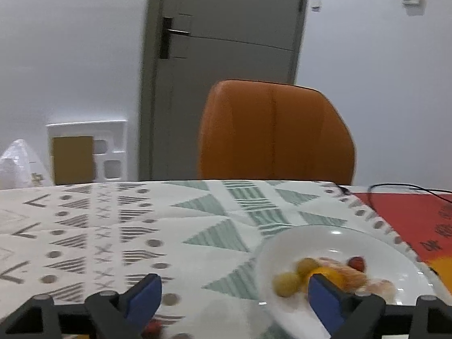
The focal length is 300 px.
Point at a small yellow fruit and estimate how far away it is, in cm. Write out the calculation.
Position in the image: (285, 283)
Edges: (286, 272), (286, 297)
Span in the image = 297 - 272 = 25 px
True span ≈ 2.6 cm
Distance from the camera = focal length · true span / span in the image = 300 · 2.6 / 25 = 31.2 cm
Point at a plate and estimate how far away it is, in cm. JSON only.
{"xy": [278, 255], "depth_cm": 32.3}
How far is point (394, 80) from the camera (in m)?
0.972
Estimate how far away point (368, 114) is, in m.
1.154
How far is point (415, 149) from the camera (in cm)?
93.3
